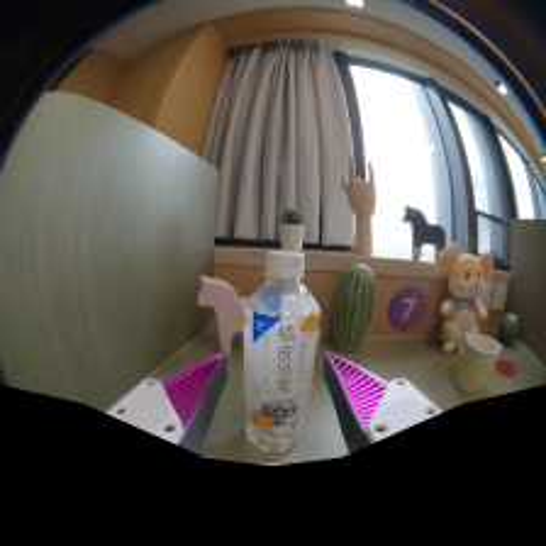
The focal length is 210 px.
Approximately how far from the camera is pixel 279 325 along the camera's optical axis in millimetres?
151

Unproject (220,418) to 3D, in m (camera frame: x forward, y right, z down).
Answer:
(0.229, -0.071, 0.195)

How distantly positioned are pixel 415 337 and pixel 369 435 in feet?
1.753

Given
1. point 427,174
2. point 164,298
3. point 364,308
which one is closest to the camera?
point 164,298

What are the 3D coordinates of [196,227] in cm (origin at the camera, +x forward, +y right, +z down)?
(43.1, -16.6, -9.5)

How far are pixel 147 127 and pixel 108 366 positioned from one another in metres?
0.346

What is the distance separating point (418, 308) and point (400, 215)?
74.9 centimetres

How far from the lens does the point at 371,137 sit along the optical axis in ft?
3.060

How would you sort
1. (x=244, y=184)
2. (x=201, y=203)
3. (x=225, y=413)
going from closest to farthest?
(x=225, y=413) < (x=201, y=203) < (x=244, y=184)

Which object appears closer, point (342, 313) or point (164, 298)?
point (164, 298)

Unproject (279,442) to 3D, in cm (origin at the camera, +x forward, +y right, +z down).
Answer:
(17.5, 0.6, 18.5)

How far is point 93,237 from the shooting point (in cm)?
17.9

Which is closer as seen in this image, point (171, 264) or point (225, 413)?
point (225, 413)

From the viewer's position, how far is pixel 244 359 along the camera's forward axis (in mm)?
174

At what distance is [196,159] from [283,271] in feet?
1.190

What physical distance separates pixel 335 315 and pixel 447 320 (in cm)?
30.2

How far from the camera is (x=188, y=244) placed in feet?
1.340

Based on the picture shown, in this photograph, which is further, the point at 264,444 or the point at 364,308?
the point at 364,308

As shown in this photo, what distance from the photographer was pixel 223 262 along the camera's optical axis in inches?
20.82

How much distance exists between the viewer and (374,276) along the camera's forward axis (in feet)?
1.314

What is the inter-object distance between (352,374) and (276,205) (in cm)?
70.9

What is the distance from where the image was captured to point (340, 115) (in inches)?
28.55

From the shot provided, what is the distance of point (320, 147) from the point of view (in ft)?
2.409
